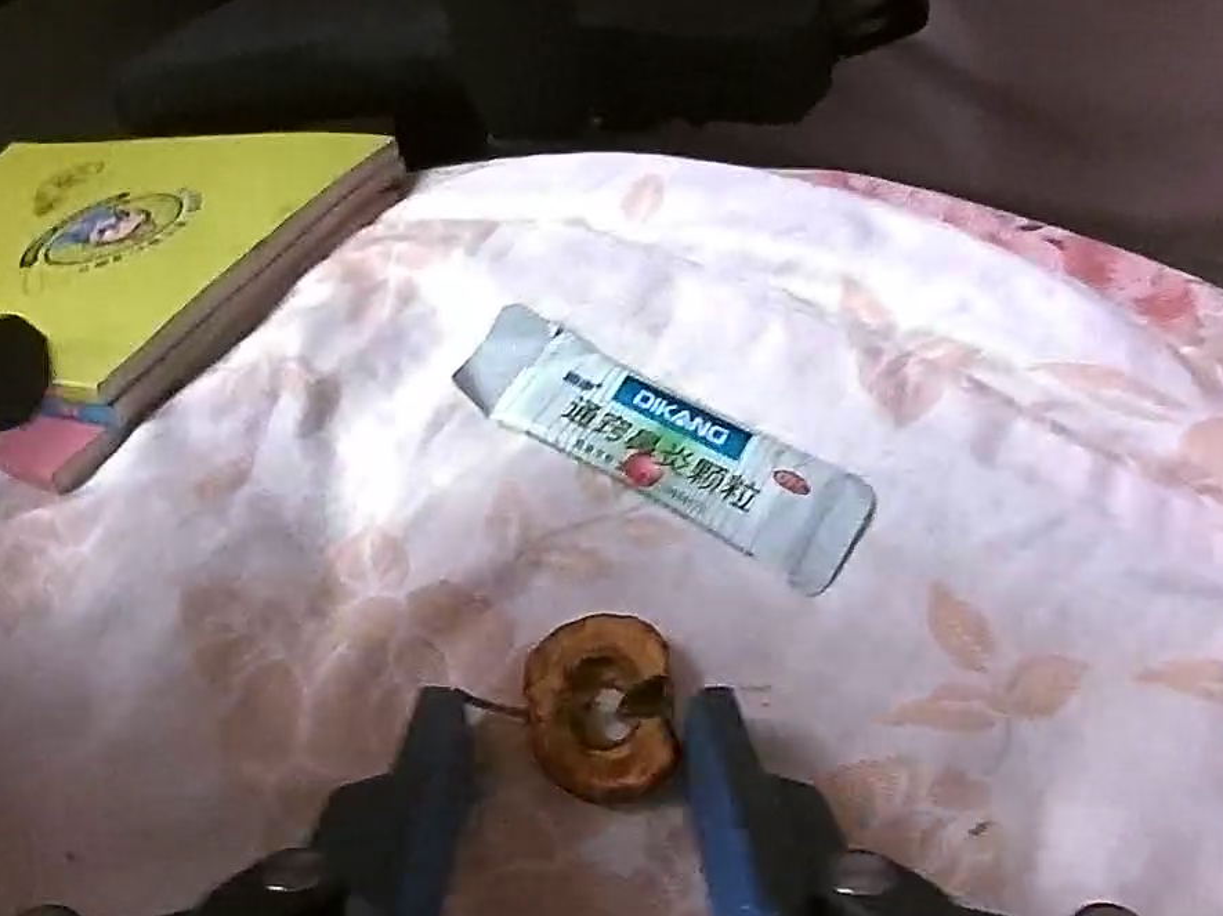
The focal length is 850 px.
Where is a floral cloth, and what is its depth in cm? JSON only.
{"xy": [1143, 638], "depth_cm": 12.2}
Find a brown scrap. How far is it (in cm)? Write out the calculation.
Location: (590, 656)
Endpoints: (528, 716), (668, 702)
Size in the image = sqrt((668 - 528)^2 + (716 - 702)^2) = 141 px
True size ≈ 2.0 cm
Distance = focal length * true size / size in the image = 850 * 2.0 / 141 = 12.1 cm
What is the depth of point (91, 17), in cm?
82.0
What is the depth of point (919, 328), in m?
0.15
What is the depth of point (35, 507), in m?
0.15
